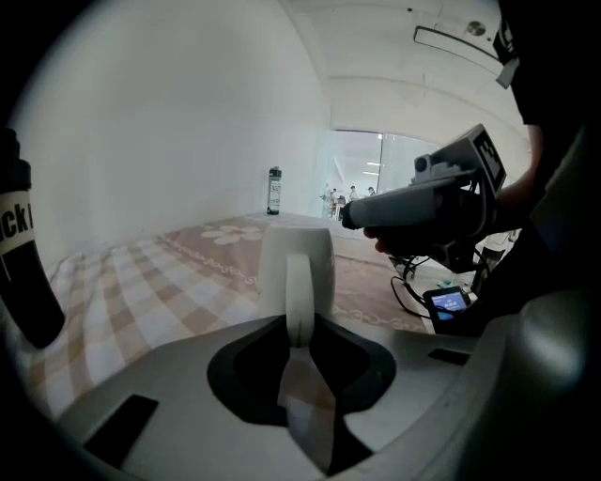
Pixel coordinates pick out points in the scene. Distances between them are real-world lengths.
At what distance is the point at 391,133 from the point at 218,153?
2737mm

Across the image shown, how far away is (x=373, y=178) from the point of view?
2.39m

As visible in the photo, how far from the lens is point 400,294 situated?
19.2 cm

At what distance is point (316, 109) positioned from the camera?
1.27 meters

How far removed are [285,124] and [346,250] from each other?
0.98m

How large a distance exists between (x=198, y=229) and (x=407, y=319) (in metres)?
0.55

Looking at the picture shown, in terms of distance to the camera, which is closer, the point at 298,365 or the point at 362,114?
the point at 298,365

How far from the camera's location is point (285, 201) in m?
1.08

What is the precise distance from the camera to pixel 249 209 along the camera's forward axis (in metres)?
0.71

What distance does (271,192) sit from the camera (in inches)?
28.73

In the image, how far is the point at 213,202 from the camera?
0.50 metres

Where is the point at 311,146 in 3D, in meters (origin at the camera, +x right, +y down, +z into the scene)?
(0.122, -1.004, 1.337)

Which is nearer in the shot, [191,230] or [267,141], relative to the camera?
[191,230]

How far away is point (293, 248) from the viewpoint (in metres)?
0.11

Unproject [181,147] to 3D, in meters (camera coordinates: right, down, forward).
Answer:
(-0.373, -0.296, 0.320)

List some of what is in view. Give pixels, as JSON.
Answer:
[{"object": "white cup", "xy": [296, 258]}]

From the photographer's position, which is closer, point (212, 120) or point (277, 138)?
point (212, 120)

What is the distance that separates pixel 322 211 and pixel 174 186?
2.08 metres
